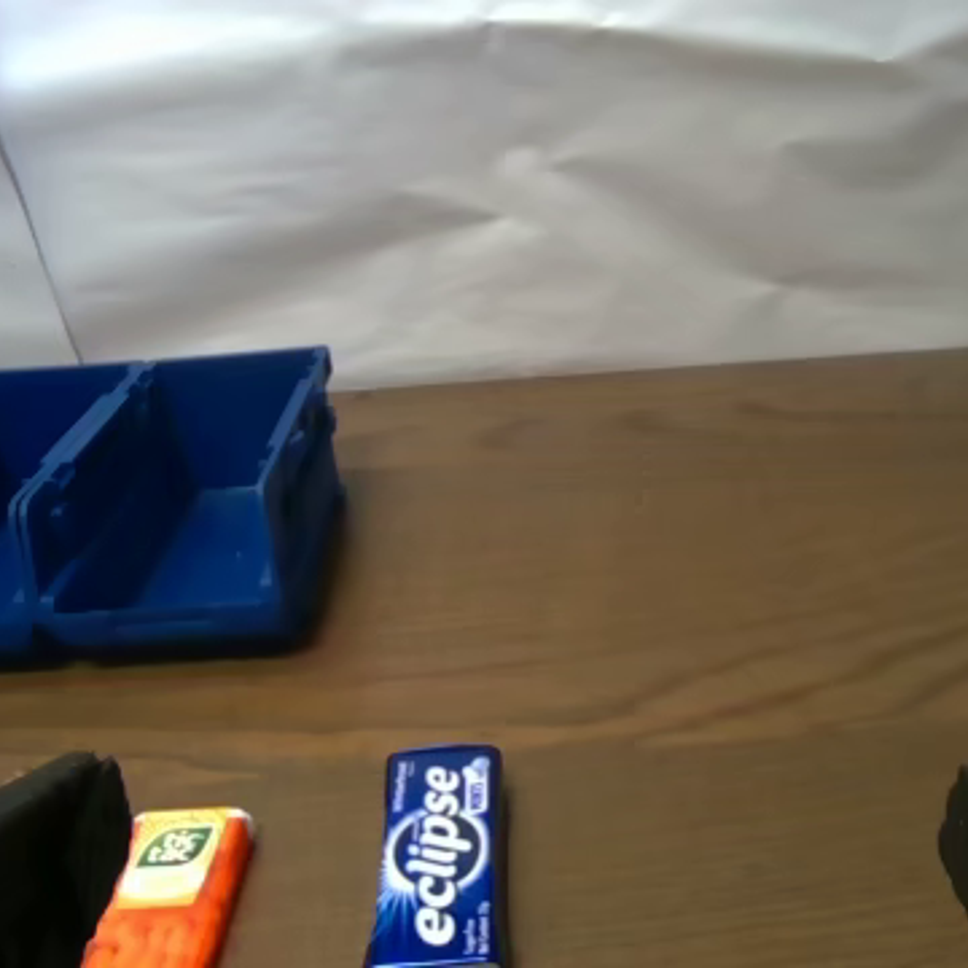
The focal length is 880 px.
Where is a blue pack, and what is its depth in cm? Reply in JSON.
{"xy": [445, 845], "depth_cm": 26.4}
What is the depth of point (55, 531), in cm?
35.9
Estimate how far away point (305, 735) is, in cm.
33.8
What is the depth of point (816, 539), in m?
0.436
